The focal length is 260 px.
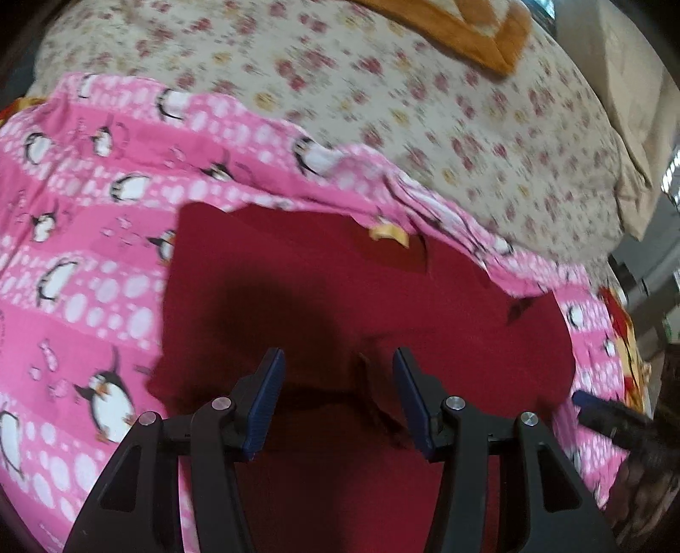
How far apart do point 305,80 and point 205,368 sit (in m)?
0.32

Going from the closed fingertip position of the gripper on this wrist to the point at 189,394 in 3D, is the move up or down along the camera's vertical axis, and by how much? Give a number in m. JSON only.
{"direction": "down", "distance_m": 0.023}

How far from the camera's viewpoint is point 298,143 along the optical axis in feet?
0.79

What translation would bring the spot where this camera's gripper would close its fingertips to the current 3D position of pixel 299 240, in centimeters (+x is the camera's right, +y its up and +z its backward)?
(-3.6, 7.6, -10.2)

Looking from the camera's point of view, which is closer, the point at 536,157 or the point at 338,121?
the point at 338,121

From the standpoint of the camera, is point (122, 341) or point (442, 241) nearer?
point (122, 341)

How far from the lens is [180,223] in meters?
0.17

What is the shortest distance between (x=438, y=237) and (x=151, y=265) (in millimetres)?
331

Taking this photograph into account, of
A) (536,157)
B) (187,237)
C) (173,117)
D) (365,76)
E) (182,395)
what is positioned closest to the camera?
(182,395)

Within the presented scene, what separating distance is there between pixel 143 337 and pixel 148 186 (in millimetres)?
185

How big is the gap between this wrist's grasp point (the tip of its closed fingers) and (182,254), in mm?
126

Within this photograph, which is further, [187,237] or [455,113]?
[455,113]

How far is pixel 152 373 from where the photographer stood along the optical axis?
110 mm

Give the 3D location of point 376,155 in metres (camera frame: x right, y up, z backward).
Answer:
(0.040, 0.143, -0.263)

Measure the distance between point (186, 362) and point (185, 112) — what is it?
0.877ft

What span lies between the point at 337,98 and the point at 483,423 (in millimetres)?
334

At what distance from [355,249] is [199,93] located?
10.00 inches

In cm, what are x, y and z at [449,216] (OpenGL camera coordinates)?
(13.9, 8.7, -30.4)

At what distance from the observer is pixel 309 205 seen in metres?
0.28

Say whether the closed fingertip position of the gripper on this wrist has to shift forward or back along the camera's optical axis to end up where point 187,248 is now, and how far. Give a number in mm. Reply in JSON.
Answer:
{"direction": "forward", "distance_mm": 30}

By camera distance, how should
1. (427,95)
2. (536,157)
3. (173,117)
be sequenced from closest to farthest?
(173,117), (427,95), (536,157)

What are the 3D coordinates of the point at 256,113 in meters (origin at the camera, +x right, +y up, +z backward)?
(-0.088, 0.181, -0.223)

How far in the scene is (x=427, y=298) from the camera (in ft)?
0.82

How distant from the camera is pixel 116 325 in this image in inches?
5.01

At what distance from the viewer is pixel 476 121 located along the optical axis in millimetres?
313

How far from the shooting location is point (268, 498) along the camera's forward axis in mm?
99

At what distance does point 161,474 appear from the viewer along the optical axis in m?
0.05
